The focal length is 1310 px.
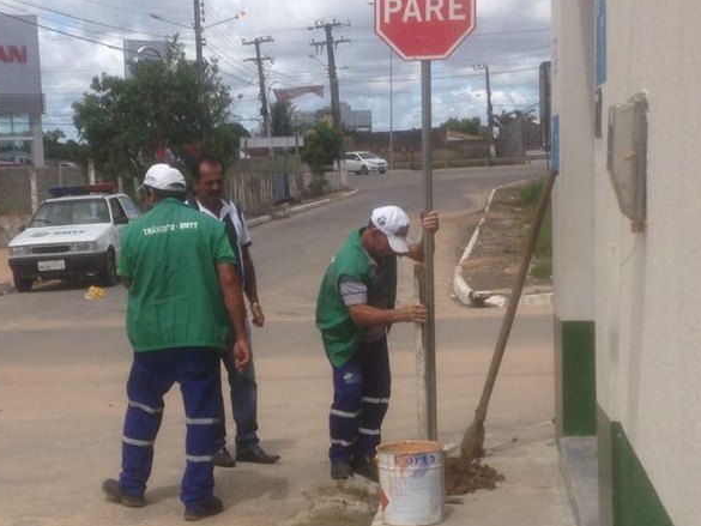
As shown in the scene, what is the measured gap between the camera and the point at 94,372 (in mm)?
11567

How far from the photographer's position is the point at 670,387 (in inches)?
128

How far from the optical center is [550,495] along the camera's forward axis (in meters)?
6.68

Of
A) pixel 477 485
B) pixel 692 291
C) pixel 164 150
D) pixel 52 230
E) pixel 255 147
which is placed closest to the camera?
pixel 692 291

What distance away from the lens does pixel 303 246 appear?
2970 centimetres

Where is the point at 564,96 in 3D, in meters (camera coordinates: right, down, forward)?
(1.09, -0.85, 6.77)

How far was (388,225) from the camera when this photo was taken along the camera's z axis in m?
6.80

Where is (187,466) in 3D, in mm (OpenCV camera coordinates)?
(-844, 1056, 6746)

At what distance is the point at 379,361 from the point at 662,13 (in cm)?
407

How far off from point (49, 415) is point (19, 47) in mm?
60119

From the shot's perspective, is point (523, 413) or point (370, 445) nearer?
point (370, 445)

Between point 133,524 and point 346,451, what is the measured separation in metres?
1.31

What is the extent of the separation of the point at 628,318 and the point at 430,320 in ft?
9.02

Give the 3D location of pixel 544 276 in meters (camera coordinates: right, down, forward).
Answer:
(2.71, 0.19, 18.60)

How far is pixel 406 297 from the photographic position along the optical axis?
1884cm

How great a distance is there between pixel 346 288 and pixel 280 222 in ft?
112

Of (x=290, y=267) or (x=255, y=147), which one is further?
(x=255, y=147)

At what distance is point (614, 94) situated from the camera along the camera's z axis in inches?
170

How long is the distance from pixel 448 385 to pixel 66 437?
317 centimetres

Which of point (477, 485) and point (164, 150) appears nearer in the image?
point (477, 485)

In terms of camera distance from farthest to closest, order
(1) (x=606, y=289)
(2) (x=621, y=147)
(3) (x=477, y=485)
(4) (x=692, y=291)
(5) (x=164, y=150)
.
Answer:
1. (5) (x=164, y=150)
2. (3) (x=477, y=485)
3. (1) (x=606, y=289)
4. (2) (x=621, y=147)
5. (4) (x=692, y=291)

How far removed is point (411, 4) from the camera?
6544 millimetres

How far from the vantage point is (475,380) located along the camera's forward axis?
10.6m
